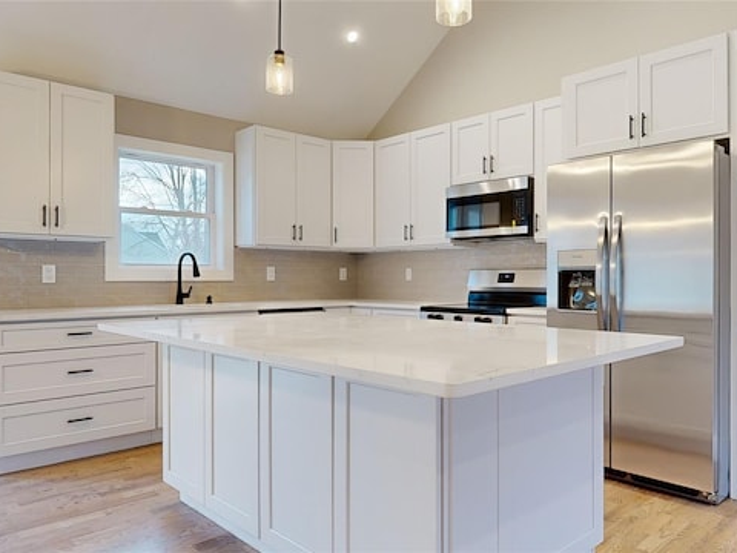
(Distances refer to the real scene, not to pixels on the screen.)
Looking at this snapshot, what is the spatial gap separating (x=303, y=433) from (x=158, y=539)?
959 mm

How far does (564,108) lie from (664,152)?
28.9 inches

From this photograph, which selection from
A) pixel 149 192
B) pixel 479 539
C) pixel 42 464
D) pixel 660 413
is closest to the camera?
pixel 479 539

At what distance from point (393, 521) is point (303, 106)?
4.04 metres

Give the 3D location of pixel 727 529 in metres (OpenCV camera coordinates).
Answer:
(1.51, 1.07, 2.38)

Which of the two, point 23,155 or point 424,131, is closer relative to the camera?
point 23,155

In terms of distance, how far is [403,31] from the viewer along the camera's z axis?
4.69 metres

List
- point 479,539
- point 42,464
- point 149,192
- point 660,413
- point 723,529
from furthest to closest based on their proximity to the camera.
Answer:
point 149,192 > point 42,464 > point 660,413 > point 723,529 > point 479,539

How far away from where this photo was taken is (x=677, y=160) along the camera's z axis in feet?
9.01

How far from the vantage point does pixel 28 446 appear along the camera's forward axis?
133 inches

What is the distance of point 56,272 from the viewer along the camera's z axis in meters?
3.98

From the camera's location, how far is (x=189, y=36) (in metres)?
4.07

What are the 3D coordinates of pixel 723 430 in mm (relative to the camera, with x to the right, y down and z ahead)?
(1695, 736, 2693)

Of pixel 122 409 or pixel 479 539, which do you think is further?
pixel 122 409

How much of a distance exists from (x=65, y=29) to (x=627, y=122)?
3.34 m

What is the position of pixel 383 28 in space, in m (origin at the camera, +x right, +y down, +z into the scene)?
(0.12, -1.93, 4.58)

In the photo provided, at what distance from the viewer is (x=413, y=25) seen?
4.67 metres

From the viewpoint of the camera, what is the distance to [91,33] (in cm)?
379

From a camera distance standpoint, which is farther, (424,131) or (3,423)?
(424,131)

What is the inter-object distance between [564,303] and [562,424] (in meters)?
1.49

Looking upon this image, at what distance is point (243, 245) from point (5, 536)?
2.66 m

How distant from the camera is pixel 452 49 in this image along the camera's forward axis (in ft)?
16.0

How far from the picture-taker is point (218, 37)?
13.6ft
